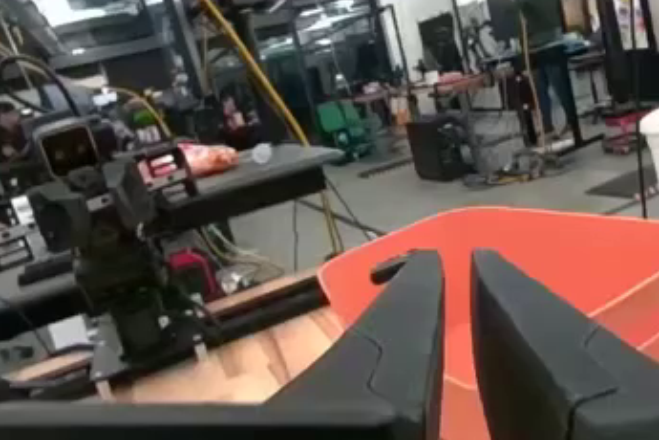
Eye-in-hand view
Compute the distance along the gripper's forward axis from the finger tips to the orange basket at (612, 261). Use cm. 31.7 cm
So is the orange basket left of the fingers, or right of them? Right
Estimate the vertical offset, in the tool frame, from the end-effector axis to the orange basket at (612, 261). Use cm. 17.7 cm down
